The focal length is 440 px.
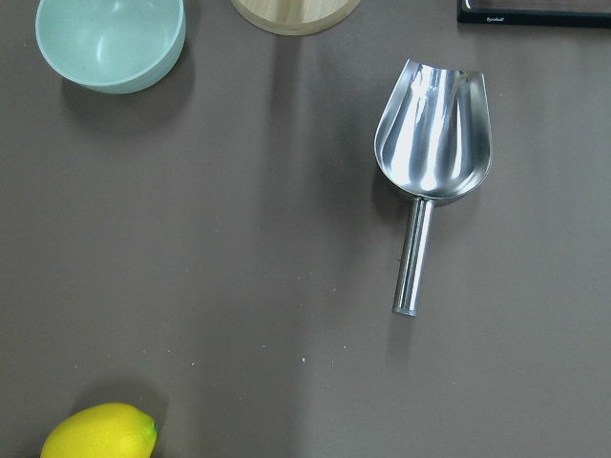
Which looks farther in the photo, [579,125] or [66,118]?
[66,118]

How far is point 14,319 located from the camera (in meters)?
0.403

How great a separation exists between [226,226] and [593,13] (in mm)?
391

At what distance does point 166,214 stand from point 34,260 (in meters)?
0.131

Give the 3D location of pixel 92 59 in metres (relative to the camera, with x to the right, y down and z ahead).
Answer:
(-0.210, -0.165, 0.431)

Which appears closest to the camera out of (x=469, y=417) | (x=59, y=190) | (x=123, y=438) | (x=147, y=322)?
(x=123, y=438)

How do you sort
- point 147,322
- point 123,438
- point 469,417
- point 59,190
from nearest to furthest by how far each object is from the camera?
point 123,438, point 469,417, point 147,322, point 59,190

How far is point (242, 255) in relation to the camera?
40.0 centimetres

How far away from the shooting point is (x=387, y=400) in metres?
0.371

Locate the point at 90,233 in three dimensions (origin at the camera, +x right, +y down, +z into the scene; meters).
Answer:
(-0.202, 0.005, 0.413)

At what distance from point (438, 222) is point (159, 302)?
0.260m

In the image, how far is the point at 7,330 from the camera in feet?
1.317

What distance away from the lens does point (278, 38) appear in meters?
0.436

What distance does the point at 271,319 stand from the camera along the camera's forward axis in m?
0.389

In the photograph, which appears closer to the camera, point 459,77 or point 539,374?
point 539,374

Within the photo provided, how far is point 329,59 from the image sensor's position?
0.429 metres

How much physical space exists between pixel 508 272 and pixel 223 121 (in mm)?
294

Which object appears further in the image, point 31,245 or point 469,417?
point 31,245

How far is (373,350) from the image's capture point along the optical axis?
14.92 inches

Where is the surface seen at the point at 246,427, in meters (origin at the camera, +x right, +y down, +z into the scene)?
(-0.051, 0.170, 0.374)

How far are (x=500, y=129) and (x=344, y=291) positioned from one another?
20.8 cm

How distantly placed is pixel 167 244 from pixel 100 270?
6.6 centimetres

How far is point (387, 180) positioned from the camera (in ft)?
1.194
